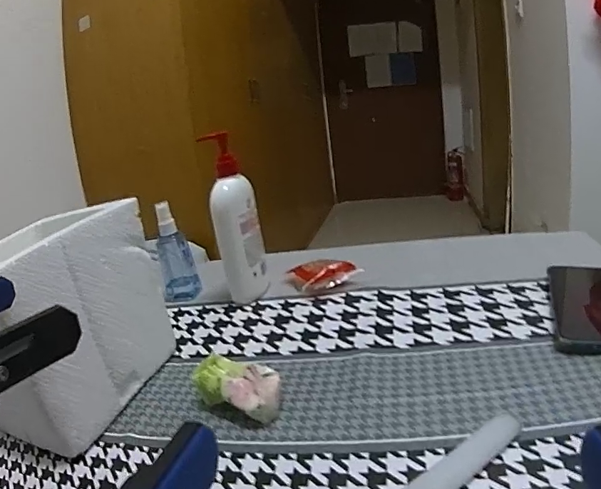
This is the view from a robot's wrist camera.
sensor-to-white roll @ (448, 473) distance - 21.5 cm
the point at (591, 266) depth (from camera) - 44.9 cm
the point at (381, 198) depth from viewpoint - 406.1 cm
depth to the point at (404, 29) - 350.8 cm
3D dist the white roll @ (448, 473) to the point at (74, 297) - 29.9 cm
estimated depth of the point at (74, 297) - 31.7 cm
